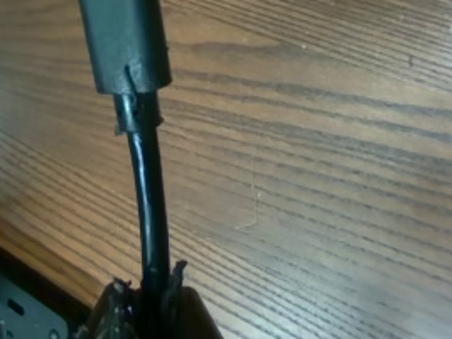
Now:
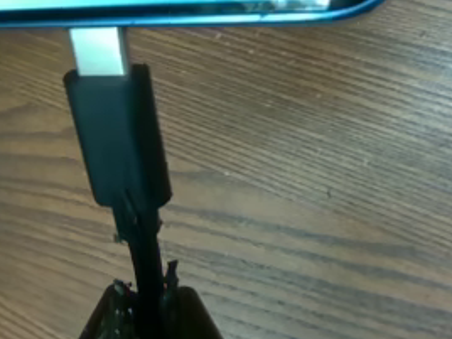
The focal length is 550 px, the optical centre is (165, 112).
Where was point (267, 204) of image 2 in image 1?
[345, 76]
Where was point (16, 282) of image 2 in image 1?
[99, 159]
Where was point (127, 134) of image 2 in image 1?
moved
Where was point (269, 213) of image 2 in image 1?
[346, 84]
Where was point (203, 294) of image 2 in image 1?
[278, 165]
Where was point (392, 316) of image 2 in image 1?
out of view
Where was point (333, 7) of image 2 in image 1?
moved
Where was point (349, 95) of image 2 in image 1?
out of view
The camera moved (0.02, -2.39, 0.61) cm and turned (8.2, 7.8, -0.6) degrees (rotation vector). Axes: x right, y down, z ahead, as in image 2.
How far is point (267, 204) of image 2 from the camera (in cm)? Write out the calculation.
In image 1: (345, 76)
Lens distortion: small
Without the rotation = (345, 76) rotated by (-8.2, -7.8, 0.6) degrees = (265, 156)
Parallax in y = 156 - 204 = -48 px
Pixels from centre = 156 - 112 = 44 px
Depth = (focal length · move down - pixels from centre · move ahead) / parallax = (550 · (-2.39) - 44 · 0.61) / (-48) = (-1314.5 - 26.84) / (-48) = -1341.34 / (-48) = 27.9 cm
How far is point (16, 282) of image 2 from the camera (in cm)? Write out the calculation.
In image 1: (99, 159)
Lens distortion: small
Without the rotation = (99, 159) rotated by (-8.2, -7.8, 0.6) degrees = (18, 241)
Parallax in y = 241 - 282 = -41 px
Pixels from centre = 241 - 112 = 129 px
Depth = (focal length · move down - pixels from centre · move ahead) / parallax = (550 · (-2.39) - 129 · 0.61) / (-41) = (-1314.5 - 78.69) / (-41) = -1393.19 / (-41) = 34.0 cm
